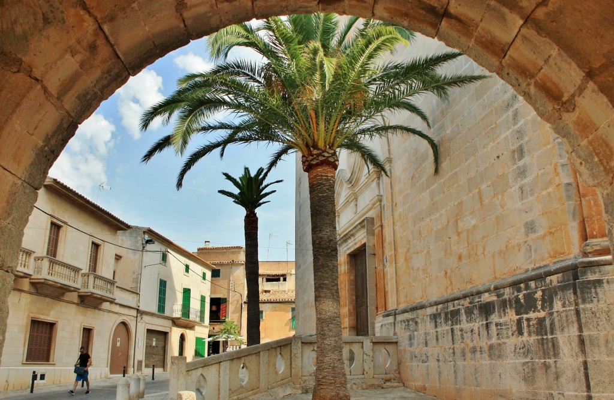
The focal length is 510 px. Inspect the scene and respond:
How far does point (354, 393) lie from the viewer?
1011cm

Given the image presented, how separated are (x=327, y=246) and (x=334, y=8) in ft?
20.4

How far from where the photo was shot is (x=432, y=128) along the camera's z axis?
11.1 meters

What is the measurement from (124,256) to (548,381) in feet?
72.6

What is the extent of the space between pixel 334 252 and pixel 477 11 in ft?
21.1

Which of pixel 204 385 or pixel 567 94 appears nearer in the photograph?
pixel 567 94

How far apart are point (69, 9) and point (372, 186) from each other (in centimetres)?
1153

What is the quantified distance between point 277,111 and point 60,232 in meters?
13.3

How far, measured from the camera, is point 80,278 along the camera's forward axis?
1942cm

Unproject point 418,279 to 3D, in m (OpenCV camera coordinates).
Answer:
(2.39, 1.69, 10.97)

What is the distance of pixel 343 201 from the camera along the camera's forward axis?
16.3 meters

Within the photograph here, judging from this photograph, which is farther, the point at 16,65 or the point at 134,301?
the point at 134,301

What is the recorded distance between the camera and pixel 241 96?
9.32 meters

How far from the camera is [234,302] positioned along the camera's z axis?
135 ft

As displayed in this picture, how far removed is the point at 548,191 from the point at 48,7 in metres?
6.67

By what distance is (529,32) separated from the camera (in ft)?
10.3

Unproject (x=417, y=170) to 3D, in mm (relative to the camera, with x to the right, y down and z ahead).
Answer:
(2473, -660, 11547)

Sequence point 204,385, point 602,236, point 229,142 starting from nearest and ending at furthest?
point 602,236
point 204,385
point 229,142

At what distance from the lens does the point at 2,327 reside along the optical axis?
2.88m

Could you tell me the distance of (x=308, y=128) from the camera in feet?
31.9

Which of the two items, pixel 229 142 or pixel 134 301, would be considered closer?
pixel 229 142

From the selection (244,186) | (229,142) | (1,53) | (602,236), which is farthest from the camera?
(244,186)

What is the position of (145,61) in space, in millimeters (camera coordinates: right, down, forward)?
(-1038, -889, 3299)
